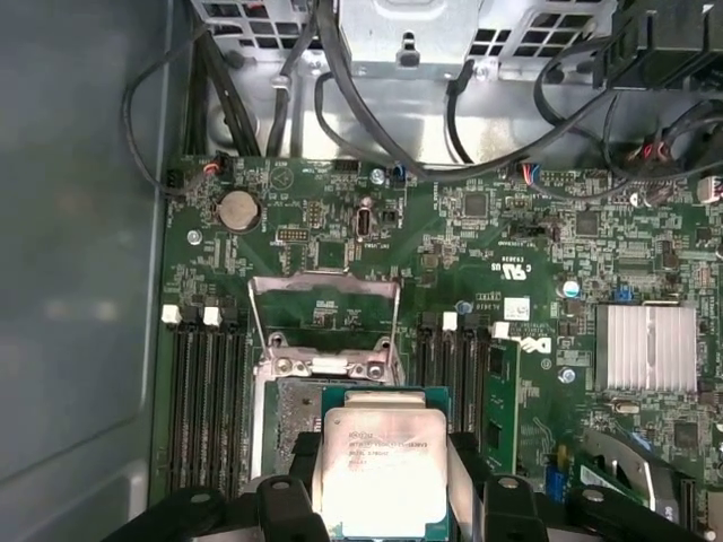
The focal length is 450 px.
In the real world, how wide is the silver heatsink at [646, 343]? 1.8 in
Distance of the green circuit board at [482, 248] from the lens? 9.1 in
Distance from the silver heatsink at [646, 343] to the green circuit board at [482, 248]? 3.6 in
